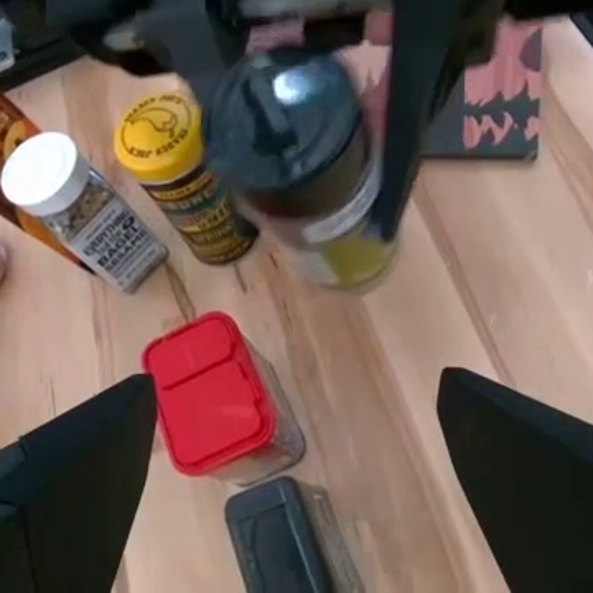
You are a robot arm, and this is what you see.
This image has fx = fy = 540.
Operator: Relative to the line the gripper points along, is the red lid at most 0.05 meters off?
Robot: no
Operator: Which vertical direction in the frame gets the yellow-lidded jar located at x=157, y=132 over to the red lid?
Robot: down
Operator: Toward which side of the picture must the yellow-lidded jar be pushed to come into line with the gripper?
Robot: right
